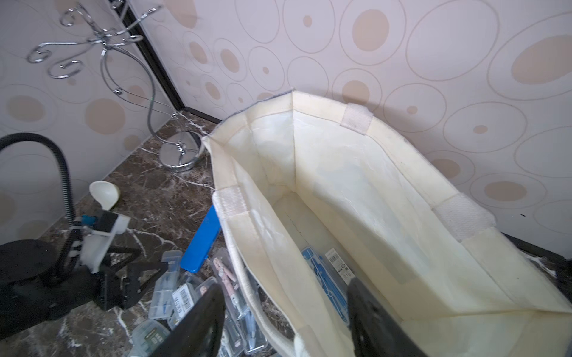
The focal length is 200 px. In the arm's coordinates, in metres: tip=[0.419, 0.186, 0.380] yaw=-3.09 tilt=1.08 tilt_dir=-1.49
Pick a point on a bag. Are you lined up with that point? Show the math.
Bag: at (324, 182)
Going straight down, the gripper lands at: (292, 309)
Gap right in the picture ≈ 0.062 m
Gap up in the picture ≈ 0.205 m
Picture right, in the arm's axes = (cos(yaw), sin(yaw)) = (cos(-3.09), sin(-3.09)) = (-0.999, -0.052)
Picture up, in the arm's axes = (-sin(yaw), cos(yaw)) = (0.052, -0.999)
Move = gap right * picture right + gap up * picture up = 0.062 * (-0.999, -0.052) + 0.205 * (0.052, -0.999) = (-0.051, -0.208) m
New position = tip + move = (0.419, 0.186) + (-0.051, -0.208) = (0.368, -0.022) m
Distance to move = sqrt((-0.051)^2 + (-0.208)^2) = 0.214 m
Lined up (within 0.02 m)? 0.214 >= 0.02, so no
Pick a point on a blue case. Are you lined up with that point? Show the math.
Blue case: at (195, 254)
Going straight down, the gripper lands at: (292, 309)
Gap right in the picture ≈ -0.230 m
Gap up in the picture ≈ 0.116 m
Picture right, in the arm's axes = (cos(yaw), sin(yaw)) = (cos(-3.09), sin(-3.09)) = (-0.999, -0.052)
Picture up, in the arm's axes = (-sin(yaw), cos(yaw)) = (0.052, -0.999)
Move = gap right * picture right + gap up * picture up = -0.230 * (-0.999, -0.052) + 0.116 * (0.052, -0.999) = (0.236, -0.104) m
New position = tip + move = (0.419, 0.186) + (0.236, -0.104) = (0.655, 0.082) m
Distance to move = sqrt(0.236^2 + (-0.104)^2) = 0.258 m
Lined up (within 0.02 m)? 0.258 >= 0.02, so no
